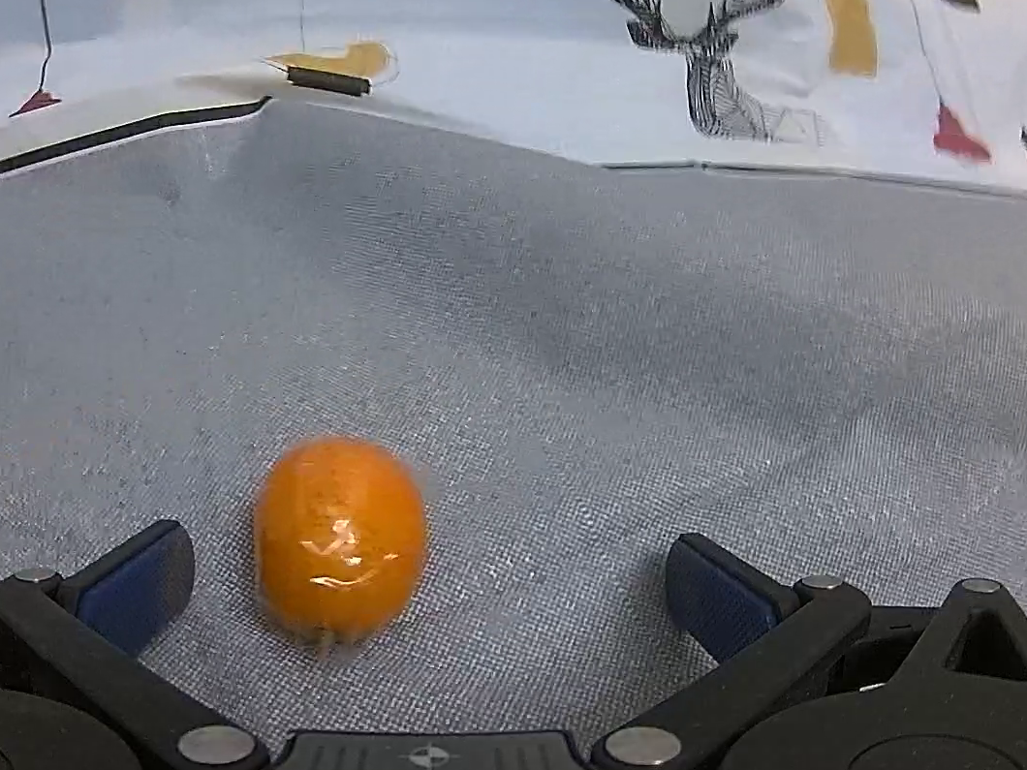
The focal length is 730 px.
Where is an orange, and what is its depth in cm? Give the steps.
Position in the image: (338, 508)
Edge pixels: (255, 539), (424, 539)
Span in the image = 424 - 255 = 169 px
Actual span ~ 3.1 cm
Distance = focal length * actual span / span in the image = 730 * 3.1 / 169 = 13.4 cm
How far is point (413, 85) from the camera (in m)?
0.280
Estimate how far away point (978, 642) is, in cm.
7.0
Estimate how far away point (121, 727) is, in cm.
5.8
